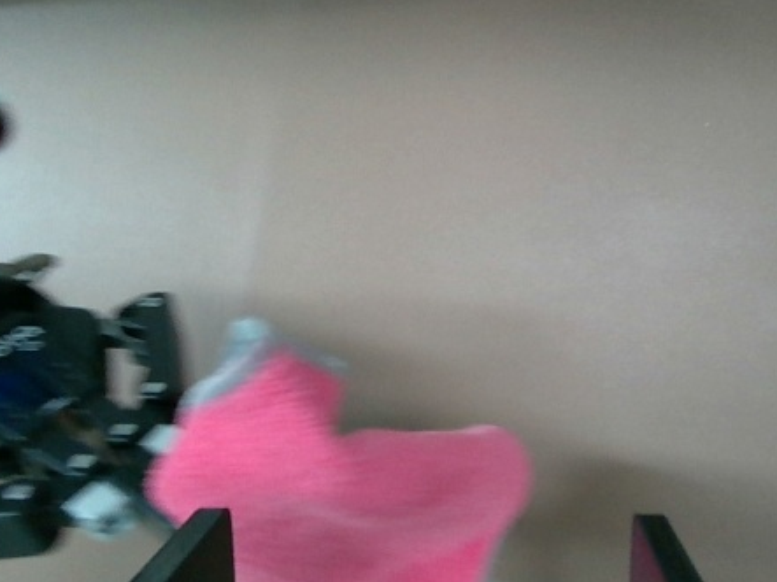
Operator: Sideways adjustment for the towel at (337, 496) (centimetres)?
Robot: It's 4.7 centimetres to the left.
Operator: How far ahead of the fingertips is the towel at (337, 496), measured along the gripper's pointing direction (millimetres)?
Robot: That'd be 108 millimetres.
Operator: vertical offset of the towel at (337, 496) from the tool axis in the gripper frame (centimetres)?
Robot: Move 4.1 centimetres down.
